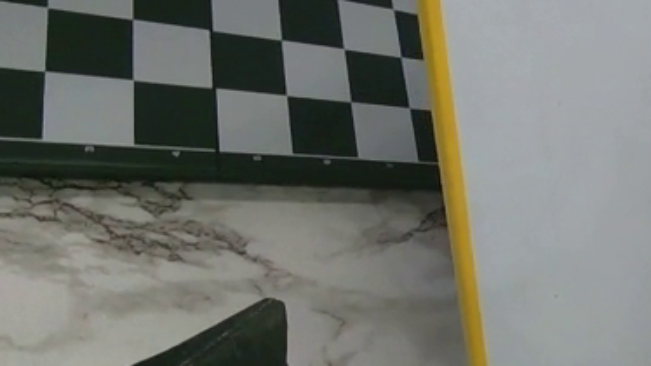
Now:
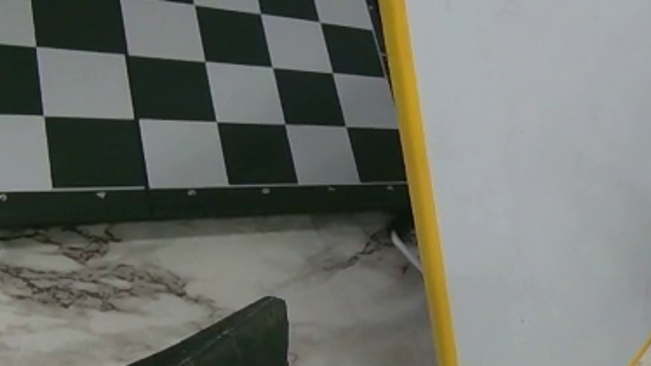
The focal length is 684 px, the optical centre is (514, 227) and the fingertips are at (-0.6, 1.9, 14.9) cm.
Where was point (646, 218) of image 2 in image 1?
out of view
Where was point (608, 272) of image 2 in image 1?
out of view
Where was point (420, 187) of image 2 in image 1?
[449, 161]
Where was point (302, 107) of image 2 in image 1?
[368, 87]
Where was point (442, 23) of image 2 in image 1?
out of view
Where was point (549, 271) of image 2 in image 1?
[587, 252]
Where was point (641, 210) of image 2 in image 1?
out of view
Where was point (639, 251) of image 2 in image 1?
out of view
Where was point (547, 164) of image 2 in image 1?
[589, 144]
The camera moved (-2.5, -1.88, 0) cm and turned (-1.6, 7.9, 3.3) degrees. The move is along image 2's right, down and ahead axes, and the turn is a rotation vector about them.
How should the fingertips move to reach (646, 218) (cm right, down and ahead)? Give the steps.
In image 1: out of view, so can't triangulate
Estimated depth ≈ 40.1 cm
Right of the camera = (x − centre x) × depth / focal length = (646 − 514) × 40.1 / 684 = 7.7 cm
Down from the camera = (y − centre y) × depth / focal length = (218 − 227) × 40.1 / 684 = -0.5 cm
Offset = (right, down, depth) − fingertips = (7.7, -0.5, 40.1) − (-0.6, 1.9, 14.9) = (8.3, -2.4, 25.2) cm
Would the fingertips close on that exact spot? no
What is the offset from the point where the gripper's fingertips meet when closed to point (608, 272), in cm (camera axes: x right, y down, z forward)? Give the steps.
In image 1: out of view, so can't triangulate
Estimated depth ≈ 36.8 cm
Right of the camera = (x − centre x) × depth / focal length = (608 − 514) × 36.8 / 684 = 5.1 cm
Down from the camera = (y − centre y) × depth / focal length = (272 − 227) × 36.8 / 684 = 2.4 cm
Offset = (right, down, depth) − fingertips = (5.1, 2.4, 36.8) − (-0.6, 1.9, 14.9) = (5.7, 0.5, 21.9) cm
Would the fingertips close on that exact spot? no
